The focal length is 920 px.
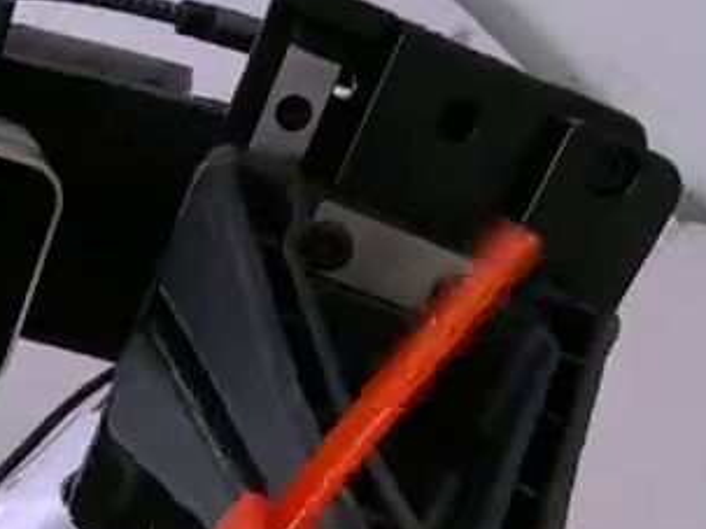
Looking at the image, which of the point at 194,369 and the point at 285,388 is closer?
the point at 285,388

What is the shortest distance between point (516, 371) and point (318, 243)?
0.032 meters

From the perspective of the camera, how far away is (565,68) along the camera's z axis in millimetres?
930

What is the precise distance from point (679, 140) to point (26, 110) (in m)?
0.829

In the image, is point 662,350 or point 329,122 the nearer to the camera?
point 329,122

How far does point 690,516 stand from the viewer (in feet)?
2.289

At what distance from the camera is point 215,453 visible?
0.109 m

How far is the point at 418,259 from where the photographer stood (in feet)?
0.443

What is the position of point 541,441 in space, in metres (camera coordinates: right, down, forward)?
(0.023, 0.022, 0.116)

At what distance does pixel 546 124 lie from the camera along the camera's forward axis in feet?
0.480

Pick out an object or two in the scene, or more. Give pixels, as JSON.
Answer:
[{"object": "tie", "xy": [364, 439]}]

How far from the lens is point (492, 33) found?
91.0 cm

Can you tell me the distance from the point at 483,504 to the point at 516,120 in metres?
0.068

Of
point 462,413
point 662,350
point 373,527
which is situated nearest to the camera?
point 373,527

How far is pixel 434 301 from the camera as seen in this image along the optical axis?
0.136m

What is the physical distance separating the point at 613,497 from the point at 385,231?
0.699 metres

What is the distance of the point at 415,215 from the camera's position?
14.6 centimetres

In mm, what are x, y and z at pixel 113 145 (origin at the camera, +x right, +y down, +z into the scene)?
(-40, -20, 152)
